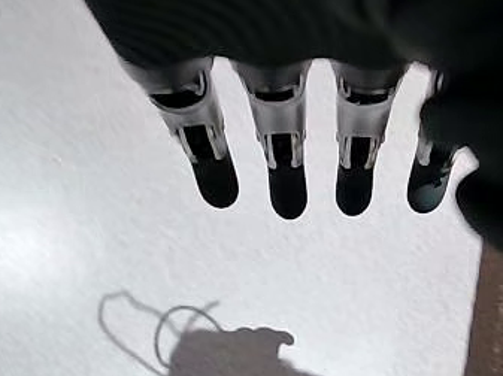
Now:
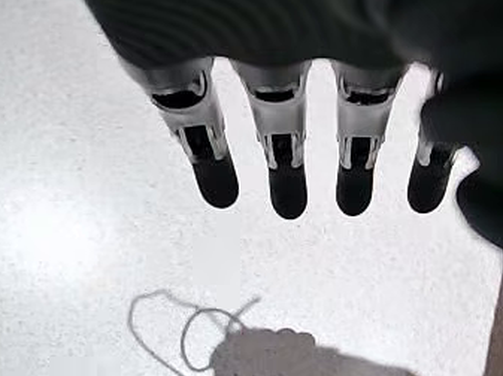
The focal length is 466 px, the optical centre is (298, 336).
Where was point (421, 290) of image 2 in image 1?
[399, 290]
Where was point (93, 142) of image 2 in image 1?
[76, 162]
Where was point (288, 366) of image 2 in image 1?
[280, 368]
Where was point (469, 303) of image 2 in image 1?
[443, 300]
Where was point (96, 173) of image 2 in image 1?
[81, 193]
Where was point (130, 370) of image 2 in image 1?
out of view
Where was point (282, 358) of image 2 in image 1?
[274, 362]
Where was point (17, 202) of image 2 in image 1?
[4, 224]
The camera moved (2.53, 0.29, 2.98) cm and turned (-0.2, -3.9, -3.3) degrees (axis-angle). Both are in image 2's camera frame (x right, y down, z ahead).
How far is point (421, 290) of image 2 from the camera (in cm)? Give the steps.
Match in image 1: (399, 290)
Lens distortion: small
With the camera's turn undone = (399, 290) rotated by (0.2, 3.9, 3.3) degrees = (435, 294)
Disparity in x = 435 − 421 = 14 px
Pixels from centre = 435 − 298 = 137 px
Depth = (focal length × move right − pixels from centre × move ahead) / disparity = (466 × 2.53 − 137 × 2.98) / 14 = (1178.98 − 408.26) / 14 = 770.72 / 14 = 55.1 cm
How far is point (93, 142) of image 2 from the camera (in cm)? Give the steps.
Match in image 1: (76, 162)
Lens distortion: small
With the camera's turn undone = (76, 162) rotated by (0.2, 3.9, 3.3) degrees = (123, 154)
Disparity in x = 123 − 93 = 30 px
Pixels from centre = 123 − 298 = -175 px
Depth = (focal length × move right − pixels from centre × move ahead) / disparity = (466 × 2.53 − (-175) × 2.98) / 30 = (1178.98 − (-521.5)) / 30 = 1700.48 / 30 = 56.7 cm
